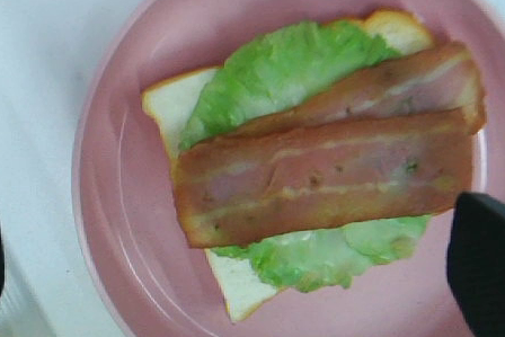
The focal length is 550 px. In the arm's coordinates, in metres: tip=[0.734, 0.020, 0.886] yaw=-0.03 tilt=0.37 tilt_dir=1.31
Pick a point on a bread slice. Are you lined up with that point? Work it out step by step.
Bread slice: pixel (168, 102)
Where the gripper would land: (195, 164)
Gap right in the image ≈ -0.012 m
Gap up in the image ≈ 0.026 m
Image right, in the arm's axes = (cos(yaw), sin(yaw)) = (cos(-0.03), sin(-0.03)) = (1.000, -0.030)
Image up, in the arm's axes = (-sin(yaw), cos(yaw)) = (0.030, 1.000)
Move = gap right × image right + gap up × image up = -0.012 × (1.000, -0.030) + 0.026 × (0.030, 1.000) = (-0.011, 0.026) m
Target = tip + move = (0.734, 0.020) + (-0.011, 0.026) = (0.723, 0.046) m
Length of the move = √((-0.011)² + 0.026²) = 0.028 m
Lined up (within 0.02 m)? 0.028 ≥ 0.02, so no
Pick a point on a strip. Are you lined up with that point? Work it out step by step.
Strip: pixel (246, 189)
Where the gripper would land: (195, 164)
Gap right in the image ≈ 0.021 m
Gap up in the image ≈ -0.010 m
Image right, in the arm's axes = (cos(yaw), sin(yaw)) = (cos(-0.03), sin(-0.03)) = (1.000, -0.030)
Image up, in the arm's axes = (-sin(yaw), cos(yaw)) = (0.030, 1.000)
Move = gap right × image right + gap up × image up = 0.021 × (1.000, -0.030) + (-0.010) × (0.030, 1.000) = (0.021, -0.011) m
Target = tip + move = (0.734, 0.020) + (0.021, -0.011) = (0.755, 0.009) m
Length of the move = √(0.021² + (-0.011)²) = 0.024 m
Lined up (within 0.02 m)? 0.024 ≥ 0.02, so no
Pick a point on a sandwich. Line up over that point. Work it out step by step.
Sandwich: pixel (316, 150)
Where the gripper would land: (195, 164)
Gap right in the image ≈ 0.051 m
Gap up in the image ≈ 0.007 m
Image right, in the arm's axes = (cos(yaw), sin(yaw)) = (cos(-0.03), sin(-0.03)) = (1.000, -0.030)
Image up, in the arm's axes = (-sin(yaw), cos(yaw)) = (0.030, 1.000)
Move = gap right × image right + gap up × image up = 0.051 × (1.000, -0.030) + 0.007 × (0.030, 1.000) = (0.051, 0.005) m
Target = tip + move = (0.734, 0.020) + (0.051, 0.005) = (0.785, 0.025) m
Length of the move = √(0.051² + 0.005²) = 0.051 m
Lined up already (within 0.02 m)? 0.051 ≥ 0.02, so no
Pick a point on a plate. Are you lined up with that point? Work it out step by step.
Plate: pixel (393, 328)
Where the gripper would land: (195, 164)
Gap right in the image ≈ 0.097 m
Gap up in the image ≈ -0.080 m
Image right, in the arm's axes = (cos(yaw), sin(yaw)) = (cos(-0.03), sin(-0.03)) = (1.000, -0.030)
Image up, in the arm's axes = (-sin(yaw), cos(yaw)) = (0.030, 1.000)
Move = gap right × image right + gap up × image up = 0.097 × (1.000, -0.030) + (-0.080) × (0.030, 1.000) = (0.095, -0.083) m
Target = tip + move = (0.734, 0.020) + (0.095, -0.083) = (0.829, -0.063) m
Length of the move = √(0.095² + (-0.083)²) = 0.126 m
Lined up (within 0.02 m)? 0.126 ≥ 0.02, so no
